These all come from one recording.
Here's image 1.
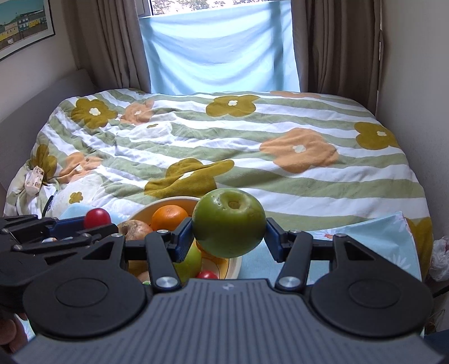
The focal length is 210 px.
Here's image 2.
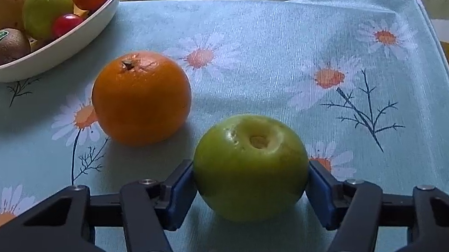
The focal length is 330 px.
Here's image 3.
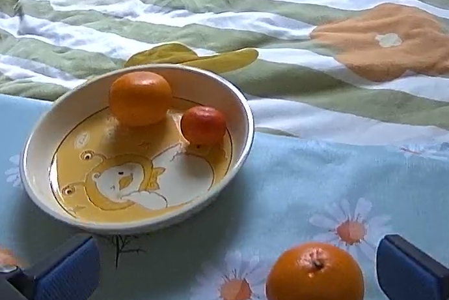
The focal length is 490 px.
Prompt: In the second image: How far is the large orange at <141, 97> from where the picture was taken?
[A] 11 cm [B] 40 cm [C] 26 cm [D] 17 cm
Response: D

